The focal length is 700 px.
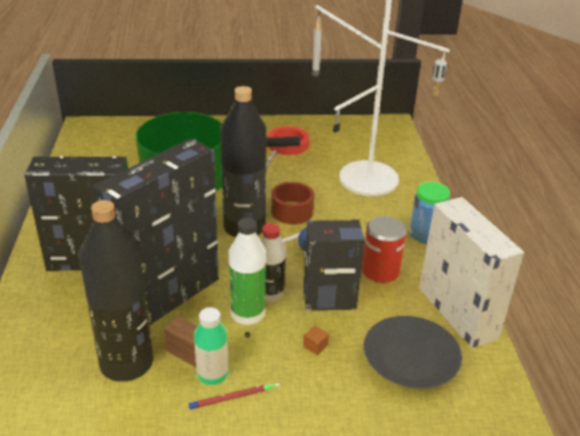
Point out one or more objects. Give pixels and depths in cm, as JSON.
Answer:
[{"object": "bottle", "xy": [211, 348], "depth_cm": 106.9}, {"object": "jar", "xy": [425, 209], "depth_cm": 137.8}, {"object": "pen", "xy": [230, 396], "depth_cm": 108.9}]

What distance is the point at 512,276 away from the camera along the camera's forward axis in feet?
3.702

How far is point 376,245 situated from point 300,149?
49.1 centimetres

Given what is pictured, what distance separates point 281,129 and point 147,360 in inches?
31.55

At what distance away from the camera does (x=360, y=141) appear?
1766mm

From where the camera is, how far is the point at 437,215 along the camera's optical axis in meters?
1.205

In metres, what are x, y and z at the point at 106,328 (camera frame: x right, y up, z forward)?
(-0.275, -0.165, 1.049)

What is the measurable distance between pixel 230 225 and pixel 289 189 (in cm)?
17.5

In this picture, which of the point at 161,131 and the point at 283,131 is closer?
the point at 161,131

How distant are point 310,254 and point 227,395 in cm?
26.7

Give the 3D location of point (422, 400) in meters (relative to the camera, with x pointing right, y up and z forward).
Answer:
(0.210, -0.288, 1.106)

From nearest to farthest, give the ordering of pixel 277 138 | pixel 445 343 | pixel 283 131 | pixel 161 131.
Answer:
pixel 445 343 < pixel 277 138 < pixel 161 131 < pixel 283 131

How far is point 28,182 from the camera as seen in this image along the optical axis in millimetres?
1209

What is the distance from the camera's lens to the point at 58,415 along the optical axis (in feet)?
3.488

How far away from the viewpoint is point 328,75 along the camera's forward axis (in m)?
1.806

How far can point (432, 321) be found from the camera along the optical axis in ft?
3.986

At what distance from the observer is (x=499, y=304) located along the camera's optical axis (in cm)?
115.8

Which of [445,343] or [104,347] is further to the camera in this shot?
[445,343]
